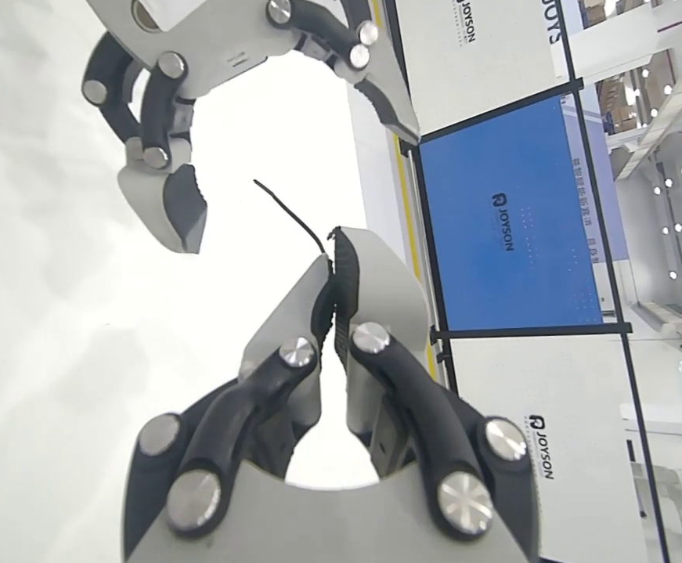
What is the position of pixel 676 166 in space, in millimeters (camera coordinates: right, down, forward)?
(5472, -1886, 5622)

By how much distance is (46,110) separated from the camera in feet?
0.80

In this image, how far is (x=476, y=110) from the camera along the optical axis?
2245mm

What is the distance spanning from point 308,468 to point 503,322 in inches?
84.81

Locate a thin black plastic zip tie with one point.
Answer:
[294,217]

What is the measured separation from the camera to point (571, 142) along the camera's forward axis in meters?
2.00

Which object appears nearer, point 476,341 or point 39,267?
point 39,267

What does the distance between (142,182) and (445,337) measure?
254.3cm

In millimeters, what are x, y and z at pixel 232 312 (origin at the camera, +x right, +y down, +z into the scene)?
(-109, 30, 366)

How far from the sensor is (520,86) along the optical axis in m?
2.10

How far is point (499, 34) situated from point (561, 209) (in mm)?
1170

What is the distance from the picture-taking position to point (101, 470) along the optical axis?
0.25 meters

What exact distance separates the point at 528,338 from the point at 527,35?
1.84m

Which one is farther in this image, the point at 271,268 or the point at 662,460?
the point at 662,460

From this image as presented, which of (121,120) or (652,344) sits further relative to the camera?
(652,344)

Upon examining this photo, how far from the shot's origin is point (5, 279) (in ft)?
0.71

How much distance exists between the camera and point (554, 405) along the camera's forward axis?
6.945ft

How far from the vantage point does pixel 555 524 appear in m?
2.17
